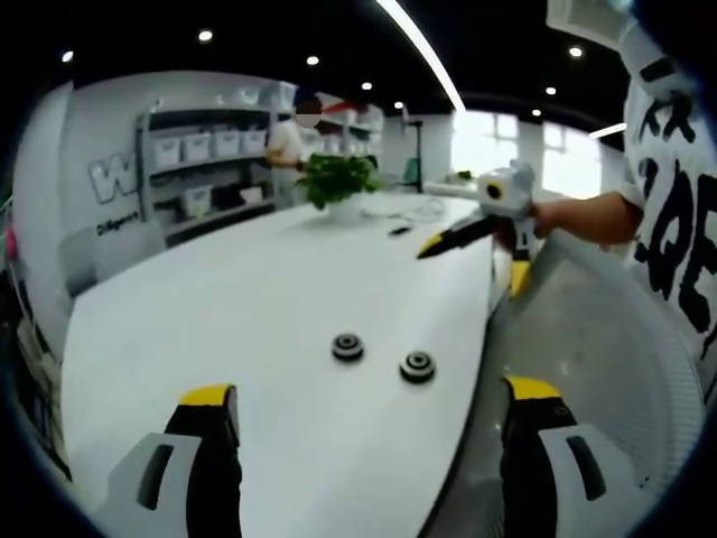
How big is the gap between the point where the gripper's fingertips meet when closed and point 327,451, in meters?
0.135

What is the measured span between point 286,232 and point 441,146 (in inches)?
174.80

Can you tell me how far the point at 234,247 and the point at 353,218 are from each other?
49.9 centimetres

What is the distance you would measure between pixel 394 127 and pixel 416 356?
16.345ft

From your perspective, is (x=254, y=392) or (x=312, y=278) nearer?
(x=254, y=392)

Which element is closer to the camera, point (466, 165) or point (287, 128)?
point (287, 128)

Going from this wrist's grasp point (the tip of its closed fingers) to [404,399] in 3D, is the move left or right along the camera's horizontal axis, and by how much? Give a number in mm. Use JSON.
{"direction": "right", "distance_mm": 41}

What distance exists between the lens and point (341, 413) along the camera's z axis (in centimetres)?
22.5

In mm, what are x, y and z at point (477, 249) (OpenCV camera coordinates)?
(350, -80, 683)

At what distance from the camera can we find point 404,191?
2.208 m

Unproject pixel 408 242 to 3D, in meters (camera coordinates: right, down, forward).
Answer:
(0.136, -0.103, 0.742)

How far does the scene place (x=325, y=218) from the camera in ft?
3.662

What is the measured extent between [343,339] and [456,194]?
309.1cm

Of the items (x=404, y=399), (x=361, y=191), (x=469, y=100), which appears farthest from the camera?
(x=469, y=100)

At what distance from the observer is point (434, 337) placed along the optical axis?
33.4cm

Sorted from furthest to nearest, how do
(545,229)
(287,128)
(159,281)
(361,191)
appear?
1. (287,128)
2. (361,191)
3. (159,281)
4. (545,229)

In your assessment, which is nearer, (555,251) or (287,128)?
(555,251)

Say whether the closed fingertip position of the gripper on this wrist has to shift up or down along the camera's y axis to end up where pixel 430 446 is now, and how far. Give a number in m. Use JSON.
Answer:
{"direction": "down", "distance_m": 0.109}

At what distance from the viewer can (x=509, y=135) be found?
130.32 inches

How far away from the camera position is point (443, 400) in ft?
0.769

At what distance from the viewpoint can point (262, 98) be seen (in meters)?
2.014

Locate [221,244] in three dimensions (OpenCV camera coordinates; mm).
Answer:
(-564, -118, 809)

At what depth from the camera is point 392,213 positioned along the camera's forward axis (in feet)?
3.859

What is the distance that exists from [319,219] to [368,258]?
1.865 ft

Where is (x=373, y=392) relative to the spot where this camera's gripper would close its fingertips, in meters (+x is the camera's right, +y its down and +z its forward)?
(0.006, 0.077, 0.135)

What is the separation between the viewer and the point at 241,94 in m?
1.690

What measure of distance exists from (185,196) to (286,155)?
1107 mm
